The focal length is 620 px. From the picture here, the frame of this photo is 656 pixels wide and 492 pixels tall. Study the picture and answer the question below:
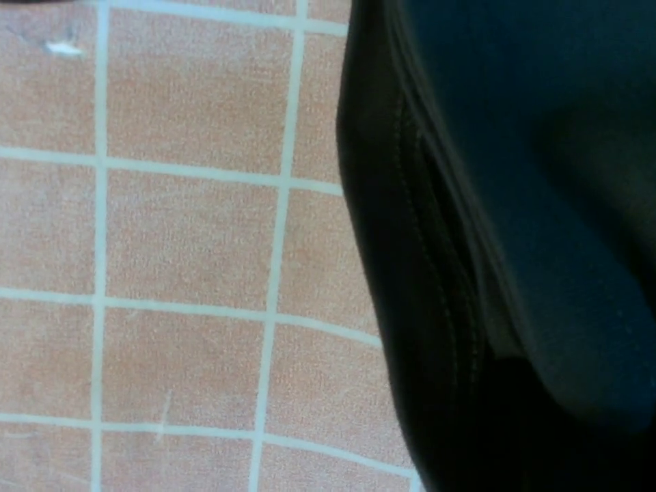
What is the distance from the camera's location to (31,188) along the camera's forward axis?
0.157 m

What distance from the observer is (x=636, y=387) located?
8.3cm

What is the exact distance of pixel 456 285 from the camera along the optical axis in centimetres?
12.4

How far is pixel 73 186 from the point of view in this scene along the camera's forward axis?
0.516 ft

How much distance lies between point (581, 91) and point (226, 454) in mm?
137

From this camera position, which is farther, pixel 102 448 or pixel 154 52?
pixel 102 448

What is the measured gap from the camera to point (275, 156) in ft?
0.511

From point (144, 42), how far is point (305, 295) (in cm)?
7.5

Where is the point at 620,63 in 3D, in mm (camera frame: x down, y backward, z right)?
(-42, -146, 68)

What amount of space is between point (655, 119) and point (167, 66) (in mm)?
116

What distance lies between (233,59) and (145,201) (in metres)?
0.043

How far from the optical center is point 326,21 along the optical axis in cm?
14.6

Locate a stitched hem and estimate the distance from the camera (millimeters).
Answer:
[422,273], 125 millimeters

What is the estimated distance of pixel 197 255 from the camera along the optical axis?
0.536ft

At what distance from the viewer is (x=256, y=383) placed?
0.175 m

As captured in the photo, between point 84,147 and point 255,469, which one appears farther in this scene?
point 255,469

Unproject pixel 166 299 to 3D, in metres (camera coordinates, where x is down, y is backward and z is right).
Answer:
(0.015, -0.167, -0.044)
